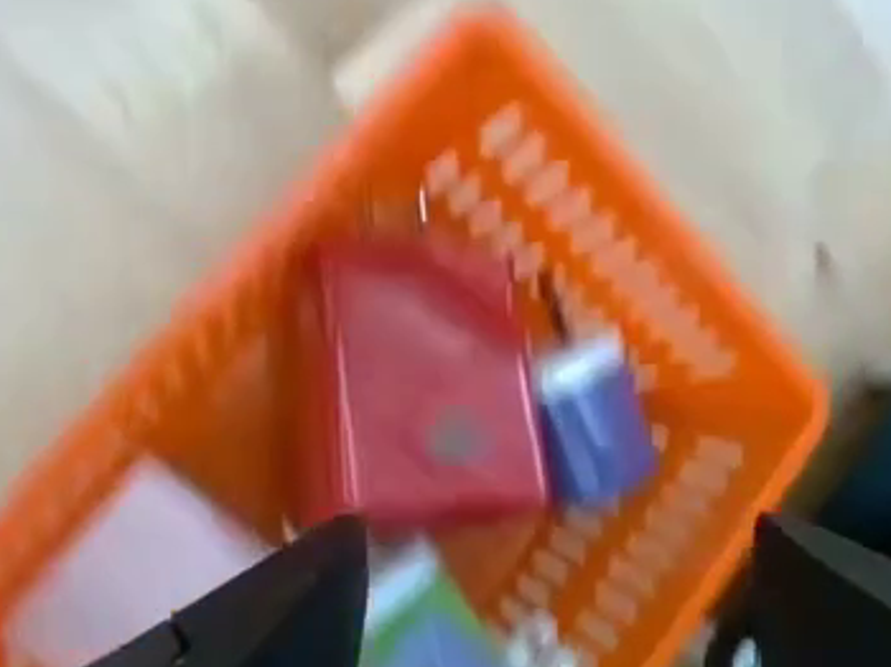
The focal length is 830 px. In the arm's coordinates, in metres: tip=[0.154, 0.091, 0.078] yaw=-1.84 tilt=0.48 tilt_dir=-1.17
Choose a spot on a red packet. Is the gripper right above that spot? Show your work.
Red packet: pixel (423, 390)
Going straight down, the gripper lands at: (454, 495)
Gap right in the picture ≈ -0.005 m
Gap up in the picture ≈ 0.019 m
Picture right, in the arm's axes = (cos(yaw), sin(yaw)) = (cos(-1.84), sin(-1.84)) = (-0.266, -0.964)
Picture up, in the arm's axes = (-sin(yaw), cos(yaw)) = (0.964, -0.266)
Move = gap right × picture right + gap up × picture up = -0.005 × (-0.266, -0.964) + 0.019 × (0.964, -0.266) = (0.020, 0.000) m
Target = tip + move = (0.154, 0.091) + (0.020, 0.000) = (0.174, 0.091) m
Distance to move = √(0.020² + 0.000²) = 0.02000 m
Lined up (within 0.02 m)? 0.02000 ≥ 0.02, so no
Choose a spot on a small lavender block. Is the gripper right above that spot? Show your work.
Small lavender block: pixel (591, 421)
Going straight down, the gripper lands at: (454, 495)
Gap right in the picture ≈ 0.037 m
Gap up in the picture ≈ 0.011 m
Picture right, in the arm's axes = (cos(yaw), sin(yaw)) = (cos(-1.84), sin(-1.84)) = (-0.266, -0.964)
Picture up, in the arm's axes = (-sin(yaw), cos(yaw)) = (0.964, -0.266)
Move = gap right × picture right + gap up × picture up = 0.037 × (-0.266, -0.964) + 0.011 × (0.964, -0.266) = (0.001, -0.039) m
Target = tip + move = (0.154, 0.091) + (0.001, -0.039) = (0.155, 0.052) m
Distance to move = √(0.001² + (-0.039)²) = 0.039 m
Lined up (within 0.02 m)? 0.039 ≥ 0.02, so no
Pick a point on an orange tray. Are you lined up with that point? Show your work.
Orange tray: pixel (688, 339)
Going straight down, the gripper lands at: (454, 495)
Gap right in the picture ≈ 0.059 m
Gap up in the picture ≈ 0.029 m
Picture right, in the arm's axes = (cos(yaw), sin(yaw)) = (cos(-1.84), sin(-1.84)) = (-0.266, -0.964)
Picture up, in the arm's axes = (-sin(yaw), cos(yaw)) = (0.964, -0.266)
Move = gap right × picture right + gap up × picture up = 0.059 × (-0.266, -0.964) + 0.029 × (0.964, -0.266) = (0.012, -0.065) m
Target = tip + move = (0.154, 0.091) + (0.012, -0.065) = (0.166, 0.026) m
Distance to move = √(0.012² + (-0.065)²) = 0.066 m
Lined up (within 0.02 m)? 0.066 ≥ 0.02, so no
